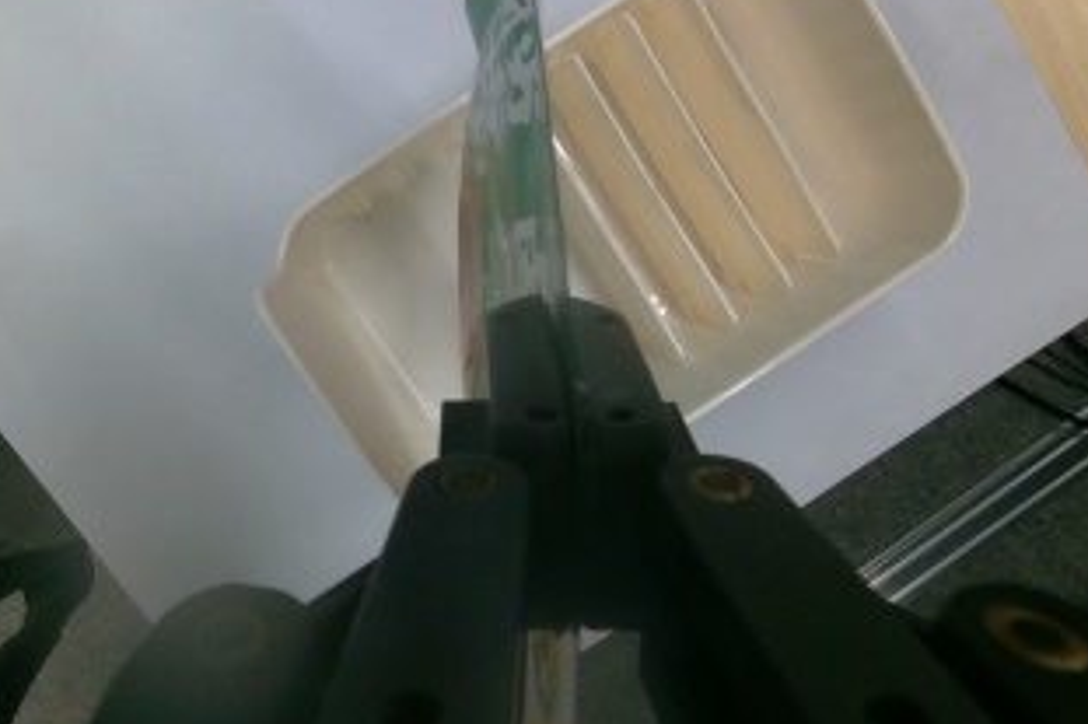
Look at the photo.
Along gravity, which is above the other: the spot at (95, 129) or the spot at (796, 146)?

The spot at (796, 146) is higher.

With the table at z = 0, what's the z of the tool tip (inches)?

The drop is 9.4 in.

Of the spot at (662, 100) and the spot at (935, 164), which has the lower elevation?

The spot at (662, 100) is lower.

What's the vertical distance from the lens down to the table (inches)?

The camera is at 13.7 in.

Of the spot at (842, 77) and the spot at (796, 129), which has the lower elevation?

The spot at (796, 129) is lower.

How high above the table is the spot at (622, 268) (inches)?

It's 0.7 in up.

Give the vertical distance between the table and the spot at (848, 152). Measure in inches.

It's 2.1 in up.

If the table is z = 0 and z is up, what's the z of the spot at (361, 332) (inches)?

It's 0.0 in up.

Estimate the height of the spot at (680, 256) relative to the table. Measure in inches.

It's 1.3 in up.

